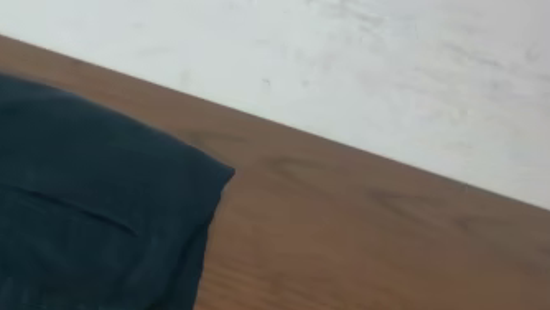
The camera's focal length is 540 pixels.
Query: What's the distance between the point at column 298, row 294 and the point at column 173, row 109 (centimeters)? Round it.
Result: Best guess: 26 cm.
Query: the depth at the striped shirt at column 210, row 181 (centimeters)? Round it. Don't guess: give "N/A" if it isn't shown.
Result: N/A
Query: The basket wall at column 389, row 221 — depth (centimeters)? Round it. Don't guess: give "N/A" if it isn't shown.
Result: N/A
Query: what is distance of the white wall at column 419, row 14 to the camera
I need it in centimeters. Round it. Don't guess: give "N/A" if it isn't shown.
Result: It's 57 cm away.
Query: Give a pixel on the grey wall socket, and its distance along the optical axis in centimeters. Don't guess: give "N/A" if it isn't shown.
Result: N/A
